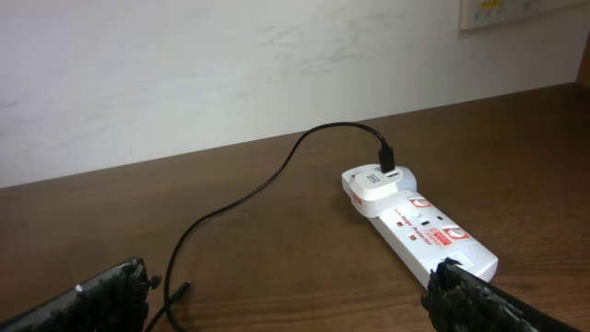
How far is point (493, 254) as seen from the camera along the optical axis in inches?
10.31

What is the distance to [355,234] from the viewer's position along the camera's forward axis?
34.6 cm

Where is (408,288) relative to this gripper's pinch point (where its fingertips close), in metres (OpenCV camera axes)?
(0.107, 0.078, 0.179)

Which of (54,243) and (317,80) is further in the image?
(317,80)

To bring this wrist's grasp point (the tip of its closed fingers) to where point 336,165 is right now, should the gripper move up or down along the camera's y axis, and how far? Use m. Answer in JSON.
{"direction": "up", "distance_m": 0.034}

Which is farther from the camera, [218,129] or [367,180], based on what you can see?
[218,129]

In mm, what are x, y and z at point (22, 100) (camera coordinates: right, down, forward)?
(-522, -126, 573)

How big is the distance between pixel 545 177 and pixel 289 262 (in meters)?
0.33

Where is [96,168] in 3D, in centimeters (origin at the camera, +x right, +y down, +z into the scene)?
(-42.9, 0.7, 65.0)

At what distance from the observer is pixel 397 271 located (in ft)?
0.96

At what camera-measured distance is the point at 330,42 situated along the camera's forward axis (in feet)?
1.79

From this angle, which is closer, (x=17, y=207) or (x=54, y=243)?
(x=54, y=243)

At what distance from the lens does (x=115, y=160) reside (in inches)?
25.32

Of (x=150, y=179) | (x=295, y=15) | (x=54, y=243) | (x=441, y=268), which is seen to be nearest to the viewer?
(x=441, y=268)

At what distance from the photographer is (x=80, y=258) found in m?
0.40

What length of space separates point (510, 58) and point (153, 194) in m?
0.70

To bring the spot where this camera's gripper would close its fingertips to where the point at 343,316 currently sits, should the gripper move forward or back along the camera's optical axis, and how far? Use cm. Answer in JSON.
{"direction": "forward", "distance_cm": 16.6}

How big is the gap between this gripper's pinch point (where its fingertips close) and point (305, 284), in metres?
0.22

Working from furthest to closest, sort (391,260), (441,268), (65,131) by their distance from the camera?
(65,131)
(391,260)
(441,268)

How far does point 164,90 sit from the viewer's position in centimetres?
57.5

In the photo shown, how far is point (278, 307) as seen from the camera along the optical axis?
0.920ft

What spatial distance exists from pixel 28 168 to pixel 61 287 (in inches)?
17.14

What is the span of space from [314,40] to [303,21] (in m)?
0.04

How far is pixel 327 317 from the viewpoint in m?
0.26

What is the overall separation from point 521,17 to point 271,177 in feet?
1.71

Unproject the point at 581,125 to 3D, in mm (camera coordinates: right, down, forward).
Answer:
(442, -60, 454)

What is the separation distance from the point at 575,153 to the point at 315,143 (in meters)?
0.38
